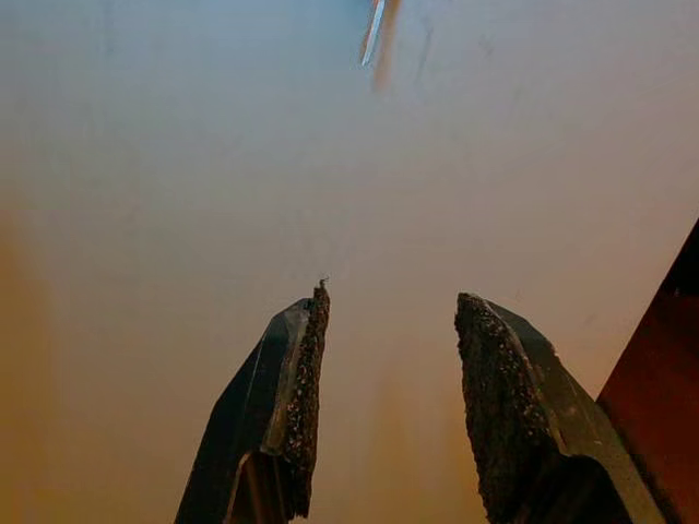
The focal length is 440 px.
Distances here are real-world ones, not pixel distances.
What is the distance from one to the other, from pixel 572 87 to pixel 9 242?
1.092 ft

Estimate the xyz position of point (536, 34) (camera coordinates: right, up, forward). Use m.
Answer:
(0.082, 0.097, 0.193)

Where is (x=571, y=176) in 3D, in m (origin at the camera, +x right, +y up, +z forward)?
(0.109, 0.040, 0.218)

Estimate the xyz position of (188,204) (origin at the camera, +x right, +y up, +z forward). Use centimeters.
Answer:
(-9.2, 3.0, 25.2)

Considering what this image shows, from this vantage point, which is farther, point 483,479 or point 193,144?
point 193,144

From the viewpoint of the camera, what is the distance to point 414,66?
0.205 m

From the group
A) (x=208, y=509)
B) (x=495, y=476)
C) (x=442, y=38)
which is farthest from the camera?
(x=442, y=38)

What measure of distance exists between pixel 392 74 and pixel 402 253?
0.307ft

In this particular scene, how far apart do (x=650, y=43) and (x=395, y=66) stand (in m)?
0.108

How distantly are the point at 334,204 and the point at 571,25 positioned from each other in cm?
13.6

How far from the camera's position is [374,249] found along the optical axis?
0.818 ft

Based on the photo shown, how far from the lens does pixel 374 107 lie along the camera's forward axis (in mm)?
216

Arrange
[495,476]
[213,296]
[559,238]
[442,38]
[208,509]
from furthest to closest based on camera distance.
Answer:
1. [213,296]
2. [559,238]
3. [442,38]
4. [495,476]
5. [208,509]

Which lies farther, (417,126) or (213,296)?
(213,296)

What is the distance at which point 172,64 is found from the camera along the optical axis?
0.713 feet

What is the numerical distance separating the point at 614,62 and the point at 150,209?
247 millimetres

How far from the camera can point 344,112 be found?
21.8cm

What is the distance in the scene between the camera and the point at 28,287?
0.963 feet

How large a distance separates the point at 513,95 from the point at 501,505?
181 millimetres

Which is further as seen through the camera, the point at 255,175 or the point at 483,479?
the point at 255,175

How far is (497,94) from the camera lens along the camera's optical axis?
0.205 metres

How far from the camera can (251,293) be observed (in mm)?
273

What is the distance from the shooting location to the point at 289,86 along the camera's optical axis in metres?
0.216
